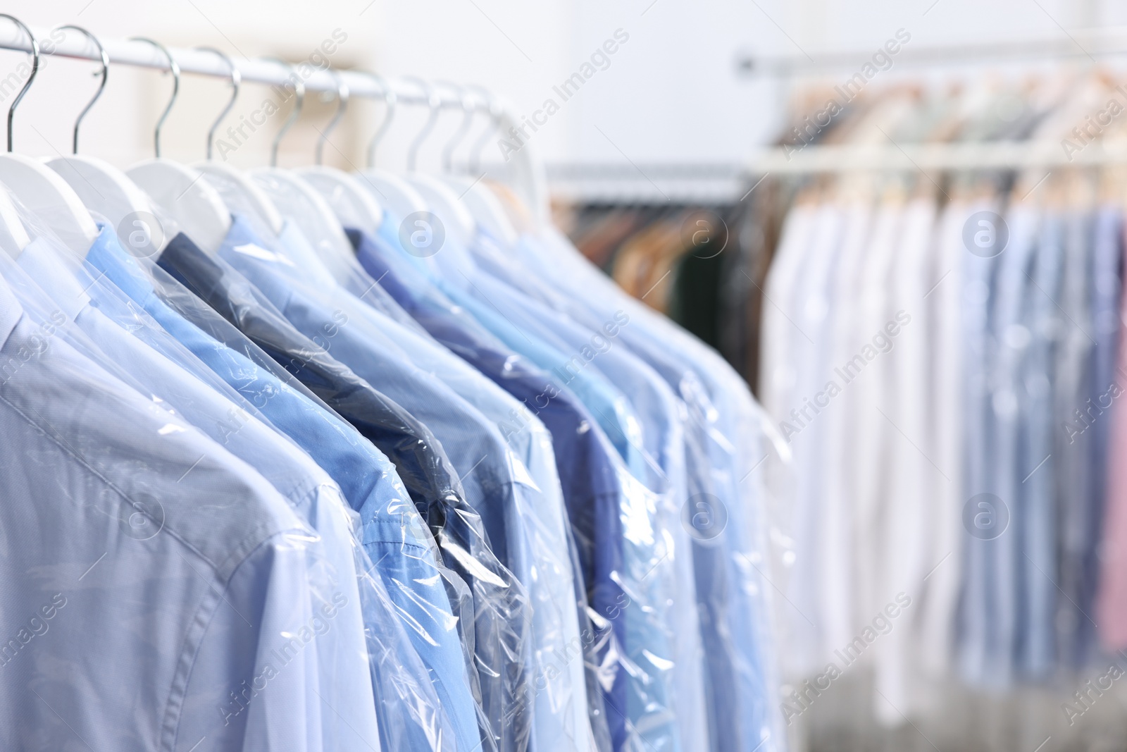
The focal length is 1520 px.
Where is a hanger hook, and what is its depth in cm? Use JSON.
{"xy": [101, 75], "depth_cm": 84.5}
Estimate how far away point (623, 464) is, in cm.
81.3
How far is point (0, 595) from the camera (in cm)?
64.0
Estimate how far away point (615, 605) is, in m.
0.808
